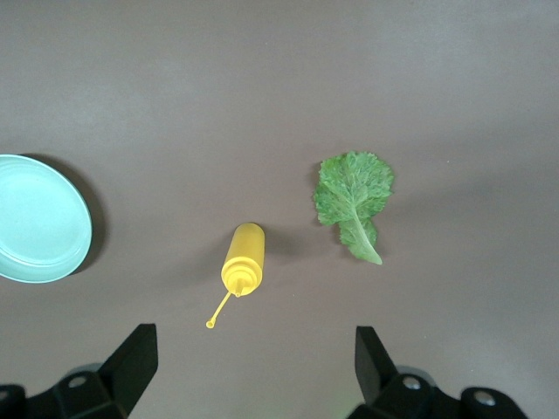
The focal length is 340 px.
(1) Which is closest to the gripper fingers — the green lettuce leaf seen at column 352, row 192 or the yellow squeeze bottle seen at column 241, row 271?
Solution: The yellow squeeze bottle
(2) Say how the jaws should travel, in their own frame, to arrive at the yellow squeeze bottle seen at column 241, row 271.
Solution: 3.2 cm left / 3.3 cm down / 21.6 cm forward
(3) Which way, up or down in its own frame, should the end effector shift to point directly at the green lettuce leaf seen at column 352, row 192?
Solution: Up
